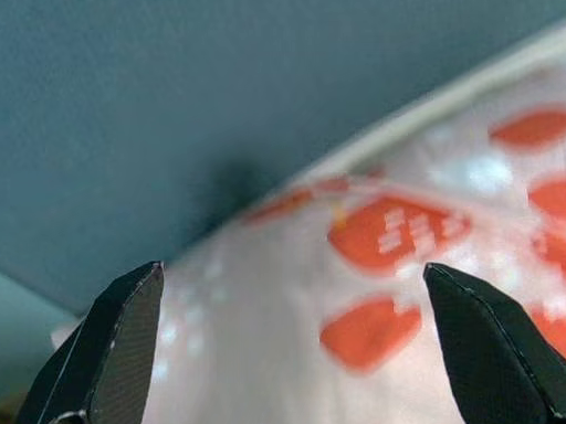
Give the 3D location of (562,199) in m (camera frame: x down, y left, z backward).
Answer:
(-0.008, -0.167, -0.279)

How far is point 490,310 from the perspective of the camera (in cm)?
8.6

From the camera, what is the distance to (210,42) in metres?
0.30

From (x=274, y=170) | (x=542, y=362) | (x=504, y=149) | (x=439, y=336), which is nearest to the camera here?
(x=542, y=362)

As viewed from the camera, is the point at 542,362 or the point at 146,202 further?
the point at 146,202

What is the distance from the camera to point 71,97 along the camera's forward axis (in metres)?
0.26

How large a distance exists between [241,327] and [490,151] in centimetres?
21.7

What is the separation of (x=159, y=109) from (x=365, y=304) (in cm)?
18.8

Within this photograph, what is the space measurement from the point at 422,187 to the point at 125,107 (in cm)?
20.8

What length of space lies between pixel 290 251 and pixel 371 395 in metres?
0.11

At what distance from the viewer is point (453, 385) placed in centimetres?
9.8

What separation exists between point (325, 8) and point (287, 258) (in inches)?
7.56

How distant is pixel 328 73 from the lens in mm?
395

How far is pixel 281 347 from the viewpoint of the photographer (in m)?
0.24

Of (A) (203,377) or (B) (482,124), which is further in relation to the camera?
(B) (482,124)

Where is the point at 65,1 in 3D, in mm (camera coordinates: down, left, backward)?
(-108, 111, -224)

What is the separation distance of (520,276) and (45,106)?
0.28m

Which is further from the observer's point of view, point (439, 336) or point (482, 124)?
point (482, 124)

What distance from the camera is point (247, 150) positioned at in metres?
0.40

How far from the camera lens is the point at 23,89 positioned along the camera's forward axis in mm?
240

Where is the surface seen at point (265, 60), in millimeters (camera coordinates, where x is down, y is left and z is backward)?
(-114, 13, -338)

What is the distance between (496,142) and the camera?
0.34 meters

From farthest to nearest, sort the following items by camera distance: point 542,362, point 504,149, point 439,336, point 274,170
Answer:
point 274,170 > point 504,149 > point 439,336 > point 542,362
